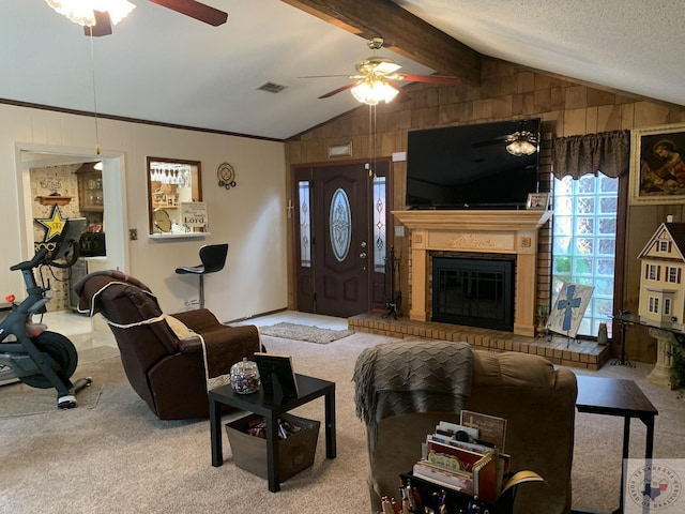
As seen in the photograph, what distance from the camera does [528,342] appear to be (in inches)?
193

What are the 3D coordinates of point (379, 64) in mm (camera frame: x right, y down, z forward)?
(252, -1309, 3508)

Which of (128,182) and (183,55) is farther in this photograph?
(128,182)

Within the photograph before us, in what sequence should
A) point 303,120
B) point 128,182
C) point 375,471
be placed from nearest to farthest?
1. point 375,471
2. point 128,182
3. point 303,120

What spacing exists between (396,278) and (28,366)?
12.8 ft

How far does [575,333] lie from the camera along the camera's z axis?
15.7 ft

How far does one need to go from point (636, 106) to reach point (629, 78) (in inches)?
39.7

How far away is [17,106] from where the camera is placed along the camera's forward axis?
14.8ft

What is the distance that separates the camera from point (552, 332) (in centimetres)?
512

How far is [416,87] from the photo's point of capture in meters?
5.93

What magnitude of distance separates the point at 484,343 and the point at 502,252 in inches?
37.2

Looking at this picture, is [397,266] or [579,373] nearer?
[579,373]

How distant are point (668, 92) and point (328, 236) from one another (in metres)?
4.12

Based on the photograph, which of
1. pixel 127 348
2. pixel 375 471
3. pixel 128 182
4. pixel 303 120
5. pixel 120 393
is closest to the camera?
pixel 375 471

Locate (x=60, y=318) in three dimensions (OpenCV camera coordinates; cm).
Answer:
(-390, 85, 712)

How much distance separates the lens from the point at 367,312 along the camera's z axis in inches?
257

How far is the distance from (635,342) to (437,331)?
6.01 ft

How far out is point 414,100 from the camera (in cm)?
598

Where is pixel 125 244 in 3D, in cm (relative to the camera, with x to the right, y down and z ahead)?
(-226, -13, 536)

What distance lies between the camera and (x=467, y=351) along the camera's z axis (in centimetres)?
200

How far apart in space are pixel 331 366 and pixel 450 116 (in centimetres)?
308

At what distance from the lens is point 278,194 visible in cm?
714
